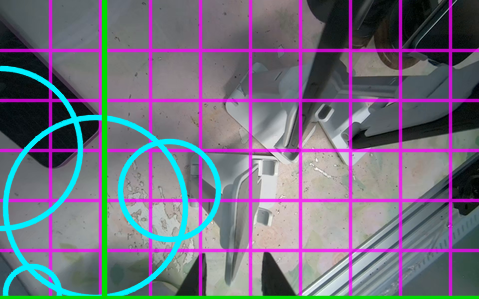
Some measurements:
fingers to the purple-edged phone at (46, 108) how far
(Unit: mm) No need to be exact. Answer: 216
